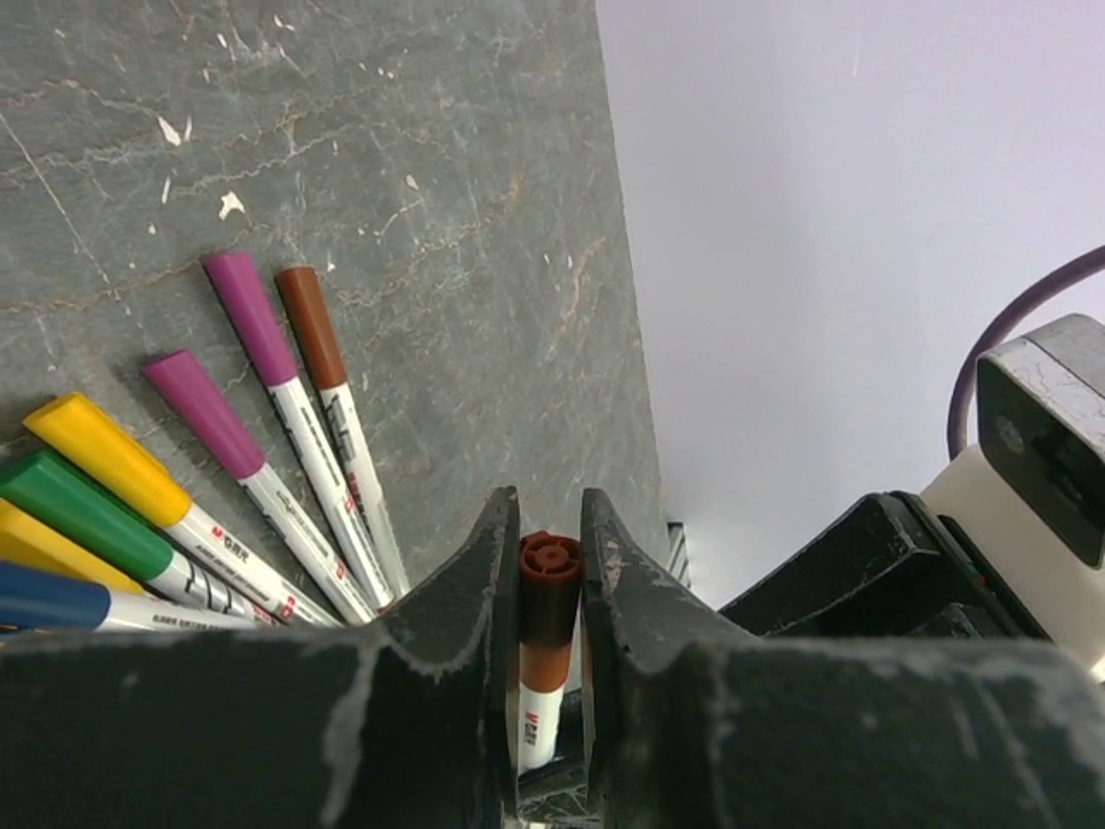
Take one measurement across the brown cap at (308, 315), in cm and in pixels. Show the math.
Real size ≈ 4.1 cm
Edge pixels: (293, 268), (332, 386)
Size in pixels = sqrt((332 - 293)^2 + (386 - 268)^2) = 124 px
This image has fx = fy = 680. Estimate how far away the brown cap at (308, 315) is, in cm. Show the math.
Depth = focal length * real size / size in pixels = 680 * 4.1 / 124 = 22.5 cm
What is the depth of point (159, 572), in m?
0.164
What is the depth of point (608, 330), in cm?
57.6
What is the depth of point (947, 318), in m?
0.629
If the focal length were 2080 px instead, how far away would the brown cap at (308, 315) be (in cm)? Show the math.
Depth = focal length * real size / size in pixels = 2080 * 4.1 / 124 = 68.8 cm
